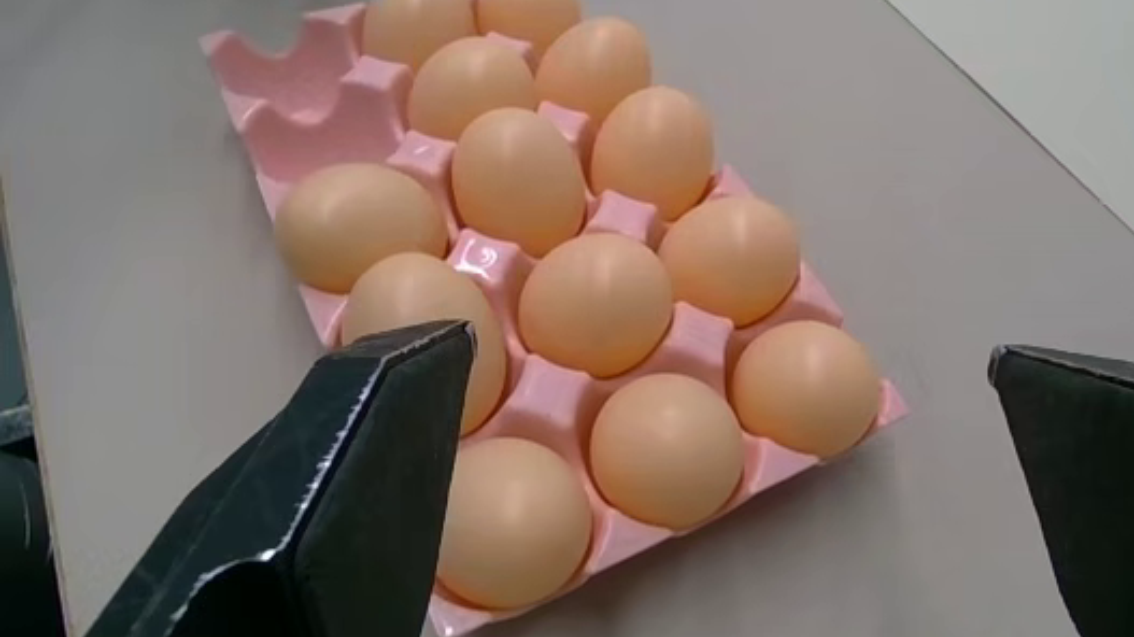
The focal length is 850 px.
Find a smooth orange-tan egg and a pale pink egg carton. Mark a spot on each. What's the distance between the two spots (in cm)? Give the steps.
Smooth orange-tan egg: at (351, 216), depth ≈ 22.9 cm
Pale pink egg carton: at (293, 125), depth ≈ 27.6 cm
Offset across the image ≈ 5.1 cm
Depth offset = 27.6 - 22.9 = 4.7 cm
Total distance = √(offset across the image² + depth offset²) = √(5.1² + 4.7²) = 6.9 cm
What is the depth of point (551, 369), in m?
0.221
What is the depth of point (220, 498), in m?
0.060
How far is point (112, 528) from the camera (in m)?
0.214
